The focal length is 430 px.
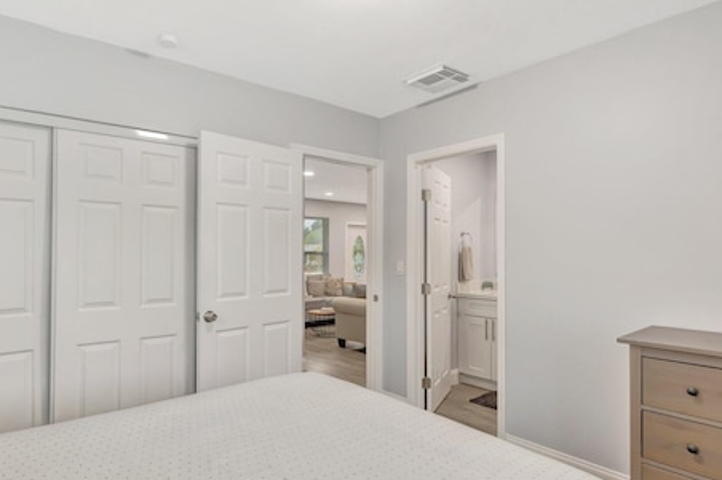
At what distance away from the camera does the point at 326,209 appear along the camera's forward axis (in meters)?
9.47

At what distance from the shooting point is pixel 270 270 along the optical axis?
117 inches

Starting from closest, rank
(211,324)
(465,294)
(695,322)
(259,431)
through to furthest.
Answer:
(259,431) < (695,322) < (211,324) < (465,294)

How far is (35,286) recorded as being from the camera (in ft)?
7.28

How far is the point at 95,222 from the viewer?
238 cm

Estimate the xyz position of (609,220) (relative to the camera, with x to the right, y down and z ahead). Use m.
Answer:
(1.39, -0.10, 2.52)

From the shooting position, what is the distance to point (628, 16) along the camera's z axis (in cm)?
233

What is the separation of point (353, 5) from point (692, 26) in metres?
1.67

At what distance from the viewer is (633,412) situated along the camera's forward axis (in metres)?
1.91

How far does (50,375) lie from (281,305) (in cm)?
139

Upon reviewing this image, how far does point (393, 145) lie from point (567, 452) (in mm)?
2590

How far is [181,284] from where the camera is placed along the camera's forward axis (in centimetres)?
270

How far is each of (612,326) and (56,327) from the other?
303cm

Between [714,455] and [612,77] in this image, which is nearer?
[714,455]

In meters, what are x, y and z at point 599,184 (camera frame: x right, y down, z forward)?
(1.36, -0.31, 2.57)

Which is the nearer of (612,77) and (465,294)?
(612,77)

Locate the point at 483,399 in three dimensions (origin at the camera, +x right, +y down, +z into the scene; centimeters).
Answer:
(111, 147, 393)

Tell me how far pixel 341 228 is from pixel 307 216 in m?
0.93

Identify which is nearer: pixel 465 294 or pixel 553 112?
pixel 553 112

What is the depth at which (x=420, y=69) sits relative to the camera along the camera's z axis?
2.92 m

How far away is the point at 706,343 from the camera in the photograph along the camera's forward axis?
1.85m

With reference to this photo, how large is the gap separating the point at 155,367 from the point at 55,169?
48.9 inches

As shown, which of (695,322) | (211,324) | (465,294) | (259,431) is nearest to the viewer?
(259,431)
